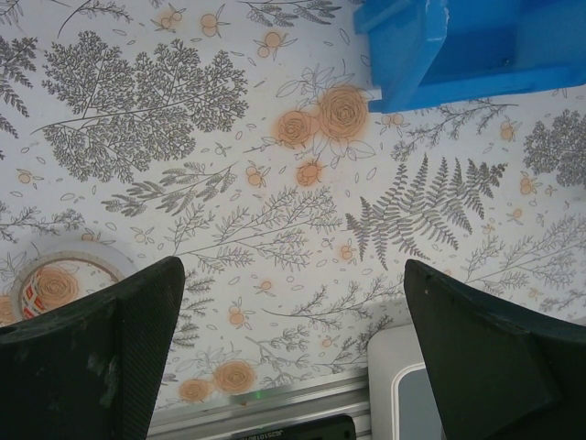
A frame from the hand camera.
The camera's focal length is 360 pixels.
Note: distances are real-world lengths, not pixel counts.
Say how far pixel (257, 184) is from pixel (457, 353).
22.1 centimetres.
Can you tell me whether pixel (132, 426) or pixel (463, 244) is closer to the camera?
Pixel (132, 426).
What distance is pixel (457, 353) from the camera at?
10.5 centimetres.
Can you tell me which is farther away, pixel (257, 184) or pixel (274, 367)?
Pixel (274, 367).
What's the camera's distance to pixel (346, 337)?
35.8 centimetres.
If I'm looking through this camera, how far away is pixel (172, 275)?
13.2 centimetres.
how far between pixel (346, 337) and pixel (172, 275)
26.5 centimetres.
